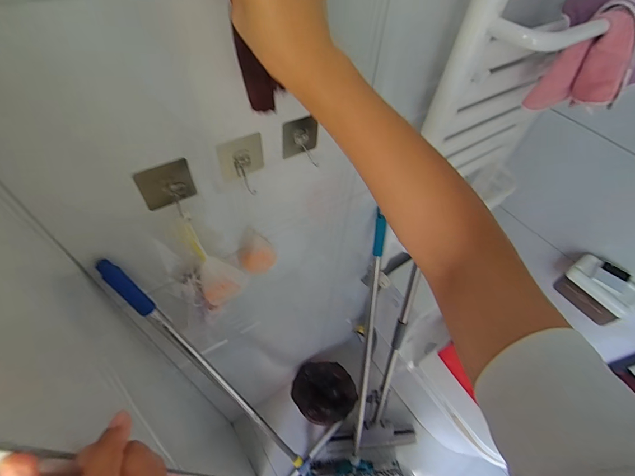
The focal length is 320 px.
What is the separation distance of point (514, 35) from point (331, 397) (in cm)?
133.6

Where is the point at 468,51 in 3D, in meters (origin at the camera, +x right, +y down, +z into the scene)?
(0.234, -0.289, 0.492)

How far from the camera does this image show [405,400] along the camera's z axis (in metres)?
1.536

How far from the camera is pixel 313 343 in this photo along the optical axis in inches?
62.58

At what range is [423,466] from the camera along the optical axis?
144.4 centimetres

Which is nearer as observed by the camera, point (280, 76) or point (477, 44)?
point (280, 76)

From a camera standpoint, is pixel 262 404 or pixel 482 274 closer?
pixel 482 274

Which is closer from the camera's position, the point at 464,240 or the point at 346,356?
the point at 464,240

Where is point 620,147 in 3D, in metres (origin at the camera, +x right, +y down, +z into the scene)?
(0.858, -0.255, 0.891)

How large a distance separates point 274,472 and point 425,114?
59.79 inches

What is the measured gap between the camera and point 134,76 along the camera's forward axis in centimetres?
35.7

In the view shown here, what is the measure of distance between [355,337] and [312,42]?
1.504 m

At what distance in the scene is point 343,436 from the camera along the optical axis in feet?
4.556

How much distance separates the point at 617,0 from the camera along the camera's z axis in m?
0.496

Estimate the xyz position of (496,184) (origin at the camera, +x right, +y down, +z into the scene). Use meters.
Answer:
(0.564, -0.169, 1.001)

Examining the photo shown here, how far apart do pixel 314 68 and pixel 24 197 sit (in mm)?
319

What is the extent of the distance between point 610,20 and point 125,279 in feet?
2.677

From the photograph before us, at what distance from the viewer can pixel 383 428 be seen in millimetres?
1345

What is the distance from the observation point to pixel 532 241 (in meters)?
1.278

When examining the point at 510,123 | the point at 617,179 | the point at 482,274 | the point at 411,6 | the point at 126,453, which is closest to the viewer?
the point at 126,453

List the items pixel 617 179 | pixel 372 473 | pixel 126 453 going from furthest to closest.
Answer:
1. pixel 372 473
2. pixel 617 179
3. pixel 126 453

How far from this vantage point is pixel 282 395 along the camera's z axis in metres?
1.485

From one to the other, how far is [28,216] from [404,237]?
394 millimetres
